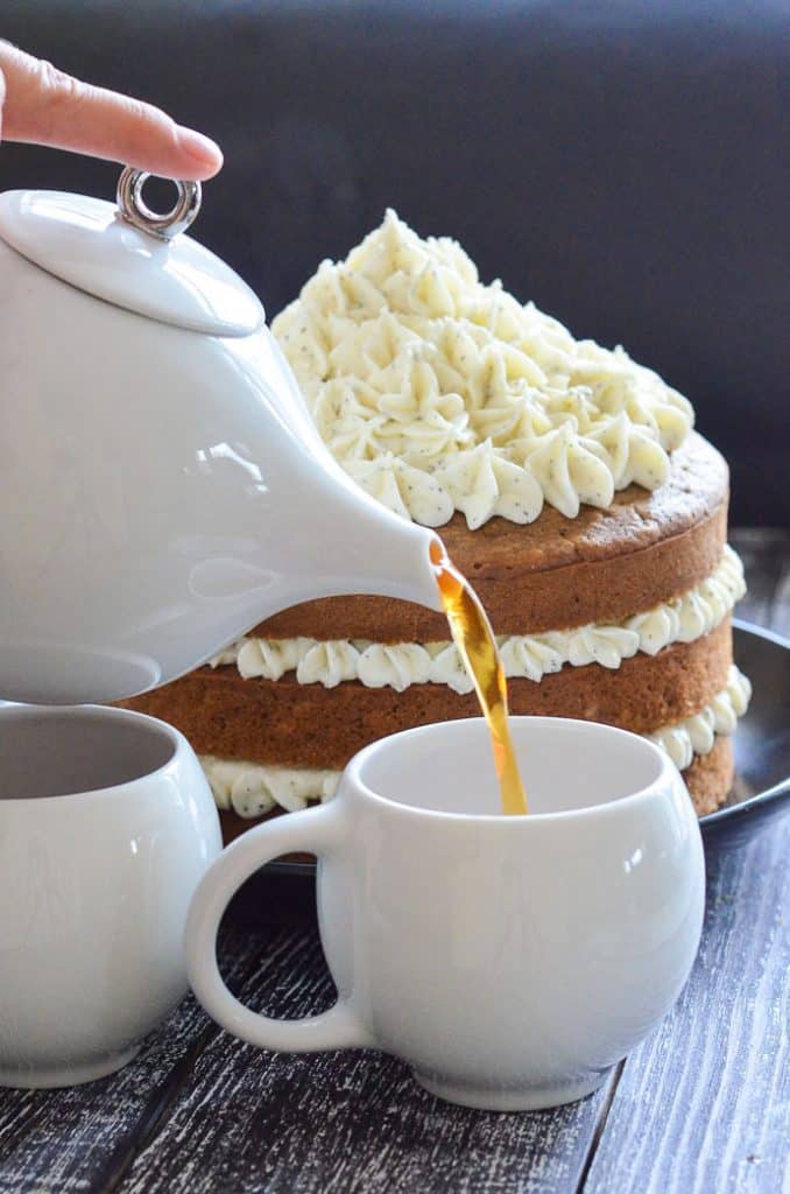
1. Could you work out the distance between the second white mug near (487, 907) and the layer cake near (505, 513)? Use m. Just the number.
0.17
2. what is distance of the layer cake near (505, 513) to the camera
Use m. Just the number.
0.66
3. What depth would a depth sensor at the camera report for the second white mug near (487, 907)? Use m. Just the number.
0.52
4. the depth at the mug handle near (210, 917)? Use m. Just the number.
0.54
